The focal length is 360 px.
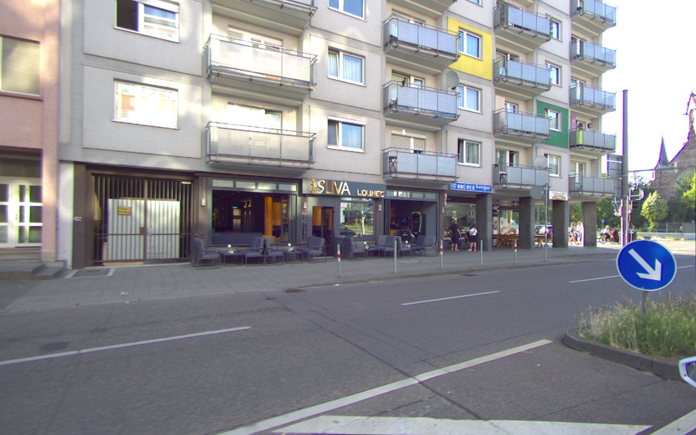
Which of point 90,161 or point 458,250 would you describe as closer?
point 90,161

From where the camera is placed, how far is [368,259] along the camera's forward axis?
45.3 feet

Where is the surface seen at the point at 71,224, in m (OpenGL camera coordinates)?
(-8.48, -0.14, -10.83)

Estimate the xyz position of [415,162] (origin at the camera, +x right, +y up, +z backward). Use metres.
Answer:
(2.96, 2.49, -16.16)

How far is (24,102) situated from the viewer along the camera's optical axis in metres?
10.0

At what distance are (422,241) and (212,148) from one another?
32.0 feet

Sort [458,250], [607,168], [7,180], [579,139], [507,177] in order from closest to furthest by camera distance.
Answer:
[7,180], [458,250], [507,177], [579,139], [607,168]

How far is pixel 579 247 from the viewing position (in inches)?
835

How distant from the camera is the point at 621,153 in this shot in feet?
90.4

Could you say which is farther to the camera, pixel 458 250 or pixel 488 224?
pixel 488 224

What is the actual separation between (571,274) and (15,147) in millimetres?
17026

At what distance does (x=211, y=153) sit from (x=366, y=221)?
7497mm

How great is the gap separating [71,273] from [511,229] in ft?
81.5

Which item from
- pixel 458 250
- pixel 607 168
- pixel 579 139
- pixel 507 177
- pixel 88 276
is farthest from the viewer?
pixel 607 168

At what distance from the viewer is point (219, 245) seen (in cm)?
1300

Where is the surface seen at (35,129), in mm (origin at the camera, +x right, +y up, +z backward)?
(-8943, 2478, -10135)

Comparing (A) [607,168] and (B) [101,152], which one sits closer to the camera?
(B) [101,152]

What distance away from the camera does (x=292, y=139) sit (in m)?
13.3

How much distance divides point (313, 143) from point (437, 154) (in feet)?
19.5

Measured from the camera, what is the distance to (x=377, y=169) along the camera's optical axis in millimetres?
16104

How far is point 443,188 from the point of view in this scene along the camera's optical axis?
62.3 ft

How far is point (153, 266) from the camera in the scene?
440 inches

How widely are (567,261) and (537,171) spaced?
276 inches
